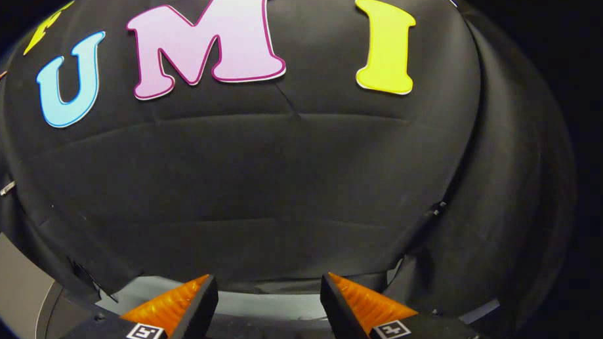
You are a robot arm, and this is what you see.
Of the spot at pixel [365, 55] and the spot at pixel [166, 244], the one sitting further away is the spot at pixel [166, 244].
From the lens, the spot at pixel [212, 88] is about 0.397 m away.
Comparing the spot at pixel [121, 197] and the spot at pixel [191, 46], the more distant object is the spot at pixel [121, 197].
